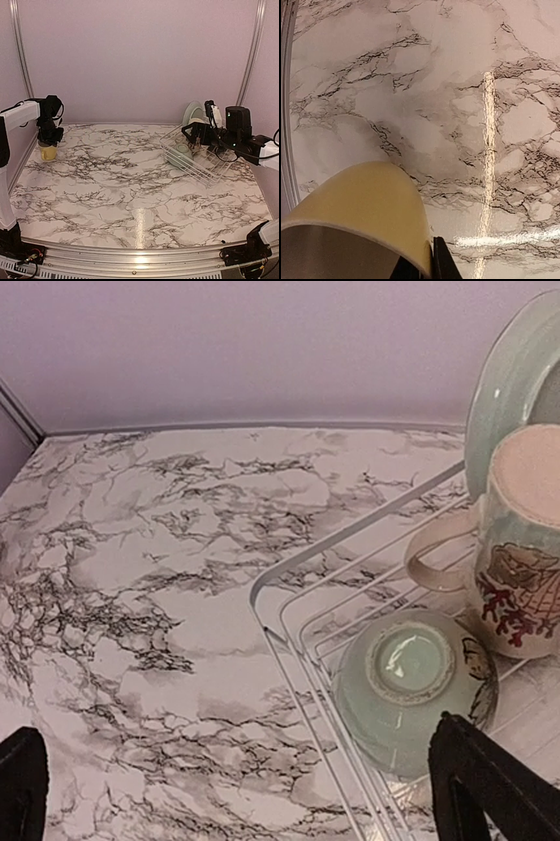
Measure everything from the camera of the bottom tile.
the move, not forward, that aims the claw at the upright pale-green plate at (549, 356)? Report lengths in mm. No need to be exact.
right by 196 mm, up by 89 mm
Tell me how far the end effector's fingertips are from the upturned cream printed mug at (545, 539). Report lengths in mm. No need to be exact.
~176 mm
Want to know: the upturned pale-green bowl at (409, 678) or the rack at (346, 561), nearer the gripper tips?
the upturned pale-green bowl
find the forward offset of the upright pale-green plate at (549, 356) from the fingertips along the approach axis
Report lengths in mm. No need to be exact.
~178 mm
